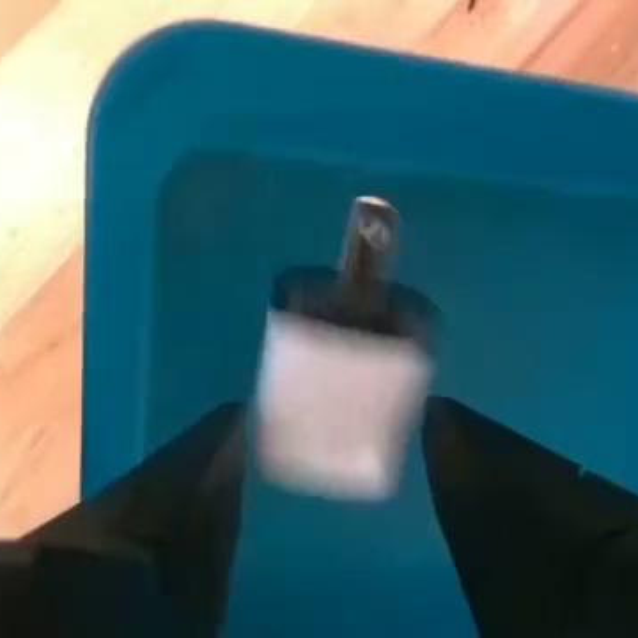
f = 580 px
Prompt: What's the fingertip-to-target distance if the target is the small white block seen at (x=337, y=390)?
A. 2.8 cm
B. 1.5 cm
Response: B

